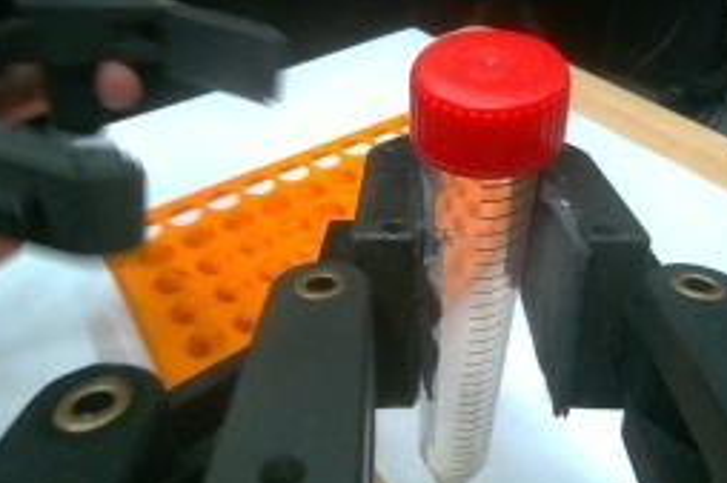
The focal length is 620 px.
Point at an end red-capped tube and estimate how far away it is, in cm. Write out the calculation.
Pixel: (459, 110)
Edges: (410, 102), (568, 102)
Apparent size = 568 - 410 = 158 px
Actual size: about 2.0 cm
Depth = focal length * actual size / apparent size = 620 * 2.0 / 158 = 7.8 cm
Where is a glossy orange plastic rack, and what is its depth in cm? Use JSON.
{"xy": [236, 232], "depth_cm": 33.2}
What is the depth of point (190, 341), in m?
0.273
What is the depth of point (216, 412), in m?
0.067
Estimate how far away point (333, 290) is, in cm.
7.0
